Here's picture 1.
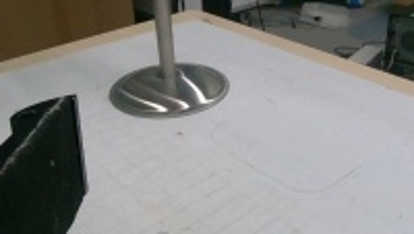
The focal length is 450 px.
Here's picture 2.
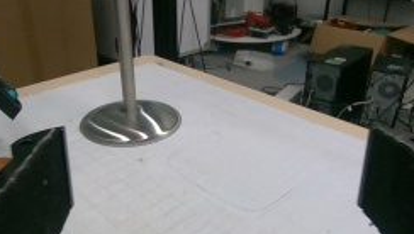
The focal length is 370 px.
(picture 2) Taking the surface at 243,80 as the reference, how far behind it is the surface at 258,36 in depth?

That's about 0.476 meters.

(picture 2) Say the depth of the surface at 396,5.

3.130 meters, roughly.

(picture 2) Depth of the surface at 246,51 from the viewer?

That's 3.023 meters.

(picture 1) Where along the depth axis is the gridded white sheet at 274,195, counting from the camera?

Close to 0.381 meters.

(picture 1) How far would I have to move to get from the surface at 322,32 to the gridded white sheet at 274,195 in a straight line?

~2.387 meters

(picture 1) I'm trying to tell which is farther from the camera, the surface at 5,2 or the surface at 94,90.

That's the surface at 5,2.

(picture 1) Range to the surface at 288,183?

Roughly 0.394 meters from the viewpoint.

